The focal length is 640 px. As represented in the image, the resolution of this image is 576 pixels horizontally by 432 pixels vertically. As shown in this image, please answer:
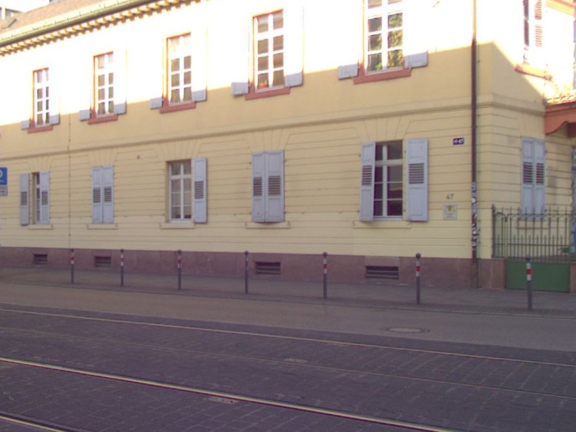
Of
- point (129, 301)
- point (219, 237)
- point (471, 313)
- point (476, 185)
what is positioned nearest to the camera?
point (471, 313)

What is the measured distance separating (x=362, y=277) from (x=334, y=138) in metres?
3.74

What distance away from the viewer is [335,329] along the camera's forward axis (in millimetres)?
9789

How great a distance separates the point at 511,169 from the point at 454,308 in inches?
202

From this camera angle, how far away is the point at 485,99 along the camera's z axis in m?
16.1

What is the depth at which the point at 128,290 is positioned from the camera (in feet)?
53.6

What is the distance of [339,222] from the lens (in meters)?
17.9

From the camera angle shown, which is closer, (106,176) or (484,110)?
(484,110)

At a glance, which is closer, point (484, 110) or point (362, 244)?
point (484, 110)

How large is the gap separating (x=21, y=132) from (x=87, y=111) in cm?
400

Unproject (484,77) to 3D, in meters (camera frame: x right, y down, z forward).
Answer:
(4.55, -3.16, 16.13)

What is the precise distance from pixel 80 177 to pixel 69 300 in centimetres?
1031

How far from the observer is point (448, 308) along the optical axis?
42.0ft

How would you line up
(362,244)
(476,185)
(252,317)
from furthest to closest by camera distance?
(362,244) > (476,185) > (252,317)

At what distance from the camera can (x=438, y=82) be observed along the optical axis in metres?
16.7

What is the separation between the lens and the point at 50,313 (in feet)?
35.2

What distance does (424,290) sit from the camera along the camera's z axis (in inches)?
618

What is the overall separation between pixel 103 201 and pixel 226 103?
615cm

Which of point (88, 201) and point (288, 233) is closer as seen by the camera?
point (288, 233)

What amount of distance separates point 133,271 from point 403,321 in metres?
12.9

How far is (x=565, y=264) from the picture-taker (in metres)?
15.3

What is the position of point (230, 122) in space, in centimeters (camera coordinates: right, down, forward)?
(-178, -278, 1974)

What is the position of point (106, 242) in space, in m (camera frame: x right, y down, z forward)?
(-6.46, 0.93, 22.42)
